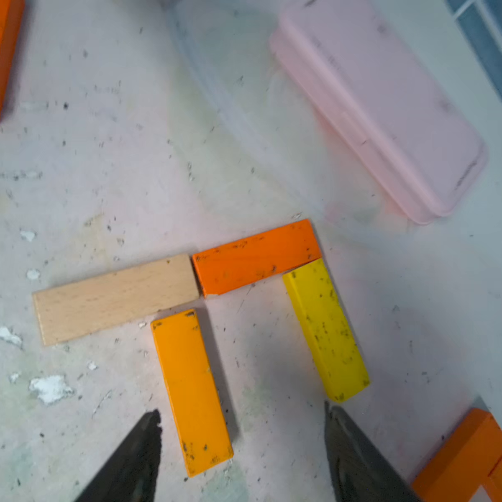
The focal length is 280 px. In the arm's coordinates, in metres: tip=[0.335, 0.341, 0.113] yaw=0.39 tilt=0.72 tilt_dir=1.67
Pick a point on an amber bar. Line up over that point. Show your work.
Amber bar: pixel (193, 390)
Where the gripper would land: (205, 378)
Error right in the picture ≈ -0.008 m
Error up in the picture ≈ -0.005 m
Picture right, in the arm's axes = (cos(yaw), sin(yaw)) = (cos(0.39), sin(0.39)) = (0.925, 0.380)
Picture up, in the arm's axes = (-sin(yaw), cos(yaw)) = (-0.380, 0.925)
Move = error right * picture right + error up * picture up = -0.008 * (0.925, 0.380) + (-0.005) * (-0.380, 0.925) = (-0.006, -0.008) m
Target = tip + move = (0.335, 0.341) + (-0.006, -0.008) = (0.329, 0.333) m
Length of the move = sqrt((-0.006)^2 + (-0.008)^2) = 0.010 m
Already lined up (within 0.02 m)? 0.010 < 0.02, so yes
